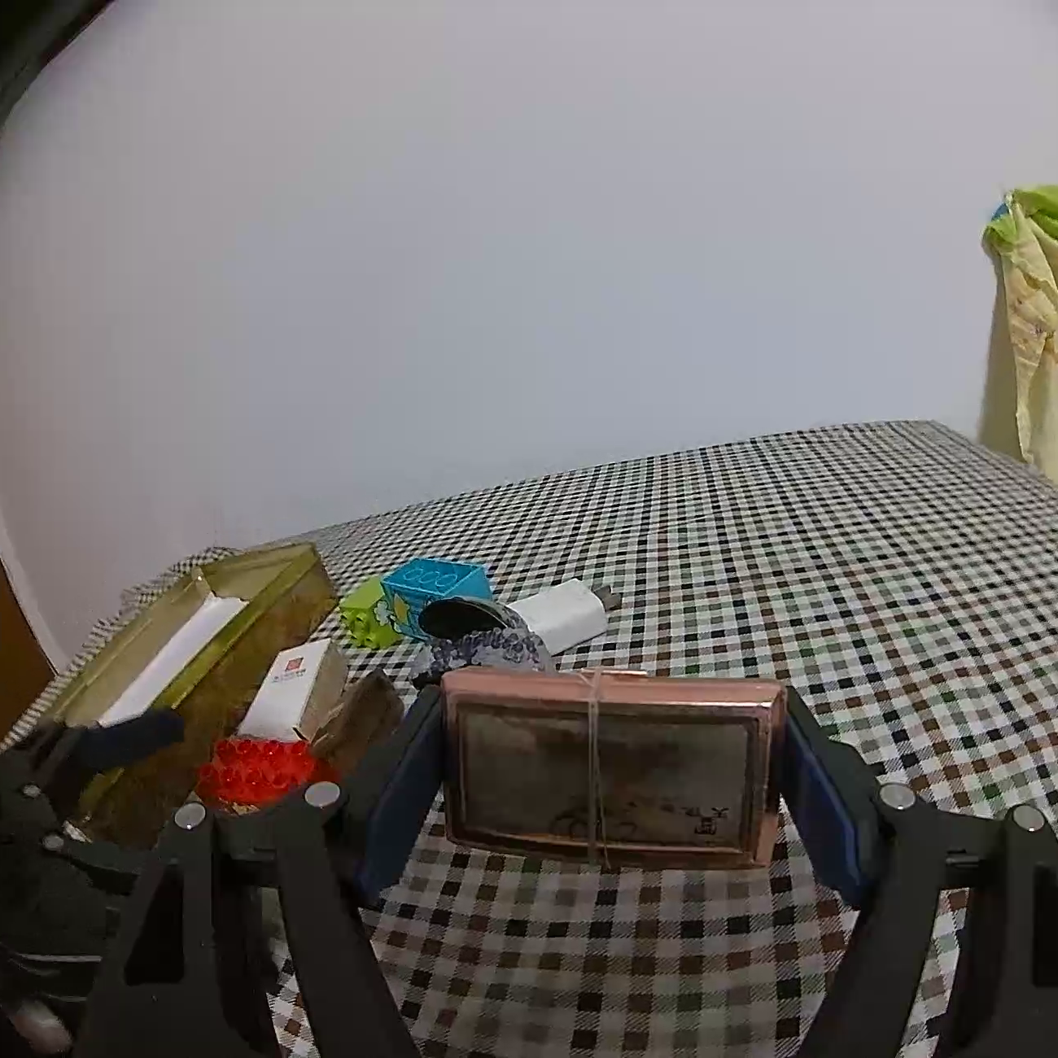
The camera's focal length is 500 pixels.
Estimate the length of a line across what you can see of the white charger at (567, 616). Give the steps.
Real size ≈ 3.4 cm
Endpoints: (553, 586), (580, 644)
Apparent size = sqrt((580 - 553)^2 + (644 - 586)^2) = 64 px
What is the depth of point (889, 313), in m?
0.460
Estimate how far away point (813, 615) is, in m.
0.235
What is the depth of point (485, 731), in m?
0.097
